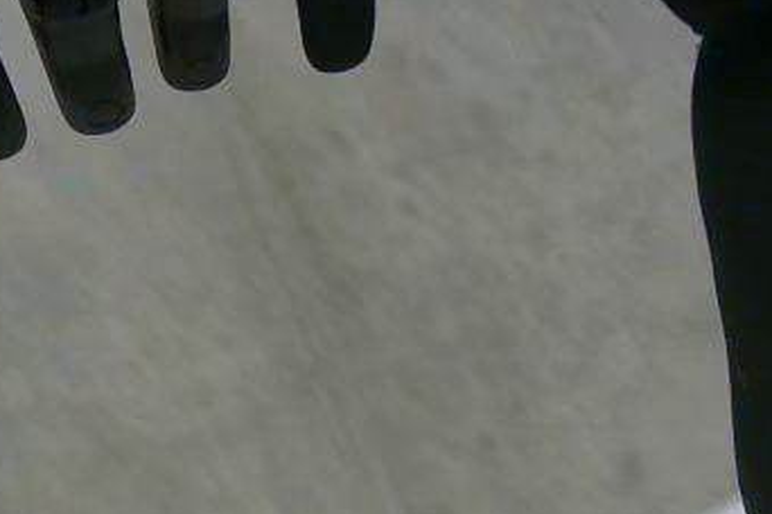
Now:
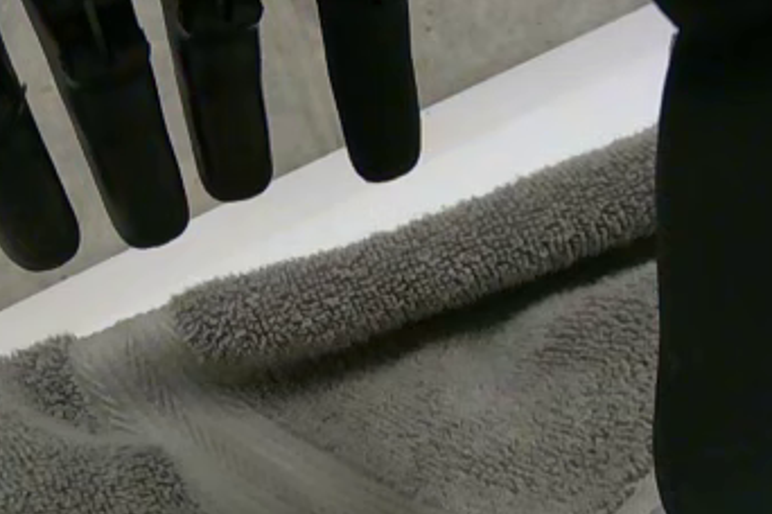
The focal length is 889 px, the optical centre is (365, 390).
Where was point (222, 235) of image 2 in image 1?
out of view
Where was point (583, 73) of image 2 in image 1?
out of view
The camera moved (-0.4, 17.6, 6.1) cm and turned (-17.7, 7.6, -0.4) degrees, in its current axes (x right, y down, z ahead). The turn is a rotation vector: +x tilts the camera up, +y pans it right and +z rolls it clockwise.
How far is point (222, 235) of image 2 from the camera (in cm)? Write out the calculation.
In image 1: out of view, so can't triangulate
Depth by eye ~ 61.1 cm
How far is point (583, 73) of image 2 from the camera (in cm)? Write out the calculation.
In image 1: out of view, so can't triangulate
Depth by eye ~ 65.7 cm
